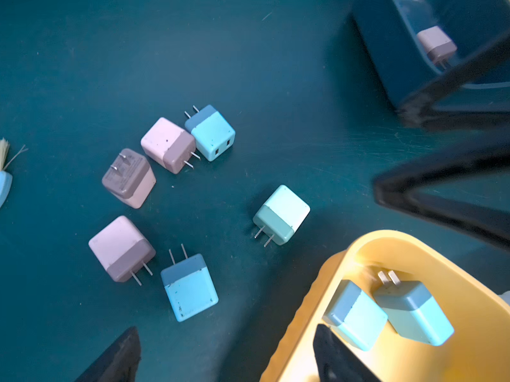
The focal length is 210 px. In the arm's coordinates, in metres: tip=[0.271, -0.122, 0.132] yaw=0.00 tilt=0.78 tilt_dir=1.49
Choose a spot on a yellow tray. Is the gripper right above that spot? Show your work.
Yellow tray: pixel (455, 360)
Going straight down, the gripper lands at: (219, 300)
Offset right in the image: about 0.215 m
Offset up in the image: about -0.050 m
Image right, in the arm's axes = (cos(yaw), sin(yaw)) = (cos(0.00), sin(0.00)) = (1.000, 0.000)
Image up, in the arm's axes = (-sin(yaw), cos(yaw)) = (0.000, 1.000)
Move = offset right * image right + offset up * image up = 0.215 * (1.000, 0.000) + (-0.050) * (0.000, 1.000) = (0.215, -0.050) m
New position = tip + move = (0.271, -0.122) + (0.215, -0.050) = (0.486, -0.172) m
Length of the move = sqrt(0.215^2 + (-0.050)^2) = 0.221 m
Lined up (within 0.02 m)? 0.221 >= 0.02, so no
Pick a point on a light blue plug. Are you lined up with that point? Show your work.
Light blue plug: pixel (208, 126)
Going straight down, the gripper lands at: (219, 300)
Offset right in the image: about -0.014 m
Offset up in the image: about 0.162 m
Image right, in the arm's axes = (cos(yaw), sin(yaw)) = (cos(0.00), sin(0.00)) = (1.000, 0.000)
Image up, in the arm's axes = (-sin(yaw), cos(yaw)) = (0.000, 1.000)
Move = offset right * image right + offset up * image up = -0.014 * (1.000, 0.000) + 0.162 * (0.000, 1.000) = (-0.014, 0.162) m
New position = tip + move = (0.271, -0.122) + (-0.014, 0.162) = (0.257, 0.040) m
Length of the move = sqrt((-0.014)^2 + 0.162^2) = 0.163 m
Lined up (within 0.02 m)? 0.163 >= 0.02, so no
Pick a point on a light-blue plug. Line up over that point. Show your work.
Light-blue plug: pixel (418, 320)
Going straight down, the gripper lands at: (219, 300)
Offset right in the image: about 0.167 m
Offset up in the image: about -0.014 m
Image right, in the arm's axes = (cos(yaw), sin(yaw)) = (cos(0.00), sin(0.00)) = (1.000, 0.000)
Image up, in the arm's axes = (-sin(yaw), cos(yaw)) = (0.000, 1.000)
Move = offset right * image right + offset up * image up = 0.167 * (1.000, 0.000) + (-0.014) * (0.000, 1.000) = (0.167, -0.014) m
New position = tip + move = (0.271, -0.122) + (0.167, -0.014) = (0.438, -0.136) m
Length of the move = sqrt(0.167^2 + (-0.014)^2) = 0.168 m
Already lined up (within 0.02 m)? 0.168 >= 0.02, so no
